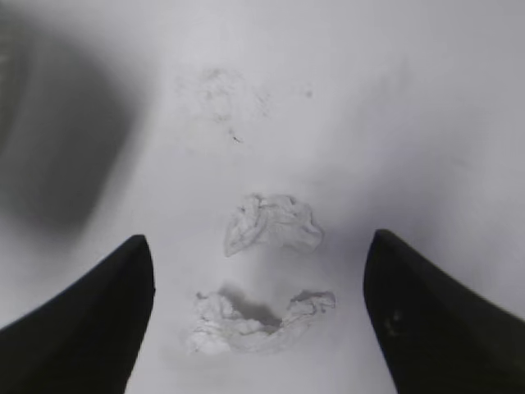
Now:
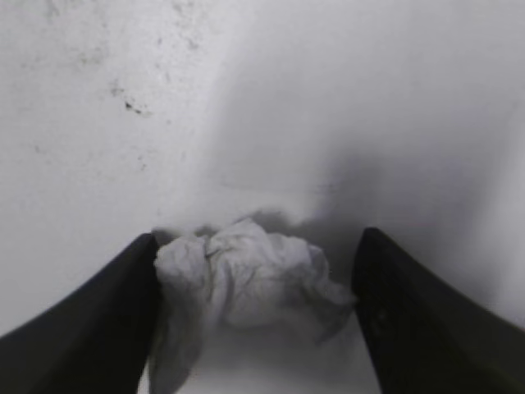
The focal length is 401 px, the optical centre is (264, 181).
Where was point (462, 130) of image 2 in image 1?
[385, 180]
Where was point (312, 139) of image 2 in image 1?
[323, 177]
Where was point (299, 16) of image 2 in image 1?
[322, 128]
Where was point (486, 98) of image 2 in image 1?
[396, 168]
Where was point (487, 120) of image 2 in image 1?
[396, 177]
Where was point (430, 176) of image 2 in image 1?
[371, 197]
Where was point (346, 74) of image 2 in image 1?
[339, 152]
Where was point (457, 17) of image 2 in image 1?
[385, 135]
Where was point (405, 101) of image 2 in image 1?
[363, 165]
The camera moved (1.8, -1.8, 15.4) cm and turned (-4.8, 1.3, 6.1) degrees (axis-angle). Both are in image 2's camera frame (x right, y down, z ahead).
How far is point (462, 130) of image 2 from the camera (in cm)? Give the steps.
In image 1: (385, 180)
Lens distortion: small
With the camera's turn undone = (385, 180) rotated by (4.8, -1.3, -6.1) degrees = (373, 134)
Shift in x = 373 - 462 = -89 px
Pixels from centre = 373 - 264 = 109 px
Depth = (focal length * move right - pixels from centre * move ahead) / shift = (401 * 1.8 - 109 * 15.4) / (-89) = (721.8 - 1678.6) / (-89) = -956.8 / (-89) = 10.8 cm
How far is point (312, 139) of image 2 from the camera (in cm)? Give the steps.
In image 1: (323, 177)
Lens distortion: small
With the camera's turn undone = (323, 177) rotated by (4.8, -1.3, -6.1) degrees = (311, 138)
Shift in x = 311 - 312 = -1 px, too small to triangulate
Depth ~ 11.2 cm
